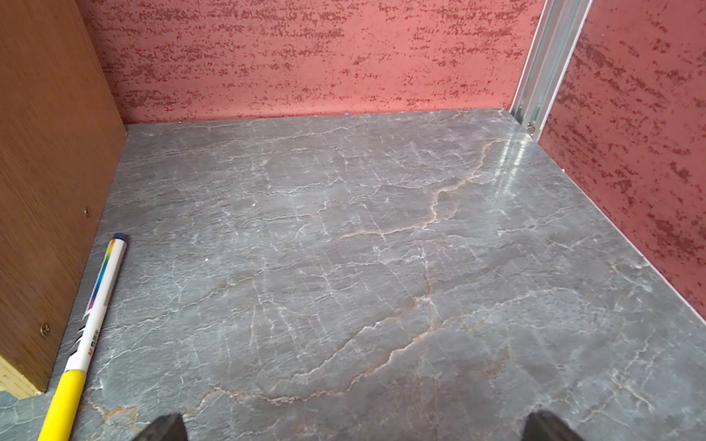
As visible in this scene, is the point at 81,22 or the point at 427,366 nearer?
the point at 427,366

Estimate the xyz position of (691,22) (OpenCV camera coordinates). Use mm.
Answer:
(271, -147, 297)

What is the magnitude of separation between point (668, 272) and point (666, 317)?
0.122m

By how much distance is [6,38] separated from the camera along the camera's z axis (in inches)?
7.79

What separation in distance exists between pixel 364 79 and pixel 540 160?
215 millimetres

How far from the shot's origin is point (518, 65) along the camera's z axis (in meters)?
0.461

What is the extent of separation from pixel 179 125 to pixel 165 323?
0.789 ft

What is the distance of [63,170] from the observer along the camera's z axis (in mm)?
236

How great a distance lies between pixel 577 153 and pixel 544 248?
0.208 meters

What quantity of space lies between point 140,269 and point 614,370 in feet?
1.002

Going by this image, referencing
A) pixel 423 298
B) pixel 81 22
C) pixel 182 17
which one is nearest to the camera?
pixel 423 298

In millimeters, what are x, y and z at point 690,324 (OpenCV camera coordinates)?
(218, 63, 235)

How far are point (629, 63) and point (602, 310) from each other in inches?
9.72

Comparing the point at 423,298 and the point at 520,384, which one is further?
the point at 423,298

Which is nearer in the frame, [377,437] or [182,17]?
[377,437]

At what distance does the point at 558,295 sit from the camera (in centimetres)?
24.9

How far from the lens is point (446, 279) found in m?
0.253

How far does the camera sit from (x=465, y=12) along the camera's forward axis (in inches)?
16.19

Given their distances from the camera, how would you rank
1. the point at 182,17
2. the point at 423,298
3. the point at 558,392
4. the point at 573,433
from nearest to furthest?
the point at 573,433, the point at 558,392, the point at 423,298, the point at 182,17

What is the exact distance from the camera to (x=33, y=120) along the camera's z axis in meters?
0.213

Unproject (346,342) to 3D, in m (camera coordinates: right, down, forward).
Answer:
(-0.004, 0.068, 0.216)

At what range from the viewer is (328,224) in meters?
0.288

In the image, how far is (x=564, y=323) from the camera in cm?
23.3
